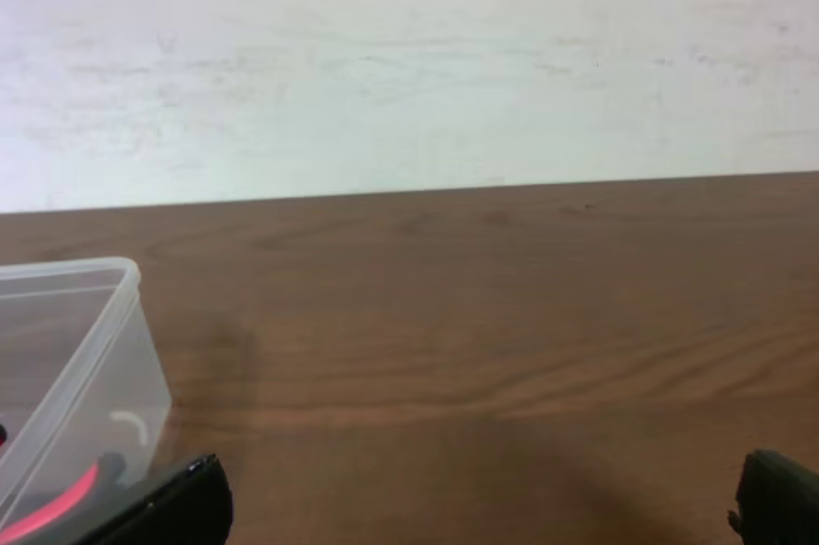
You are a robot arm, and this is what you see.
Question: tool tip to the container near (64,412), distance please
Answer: It measures 197mm.

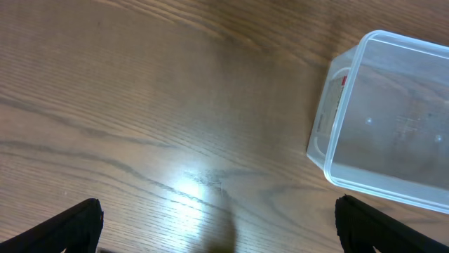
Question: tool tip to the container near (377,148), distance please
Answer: It measures 365mm.

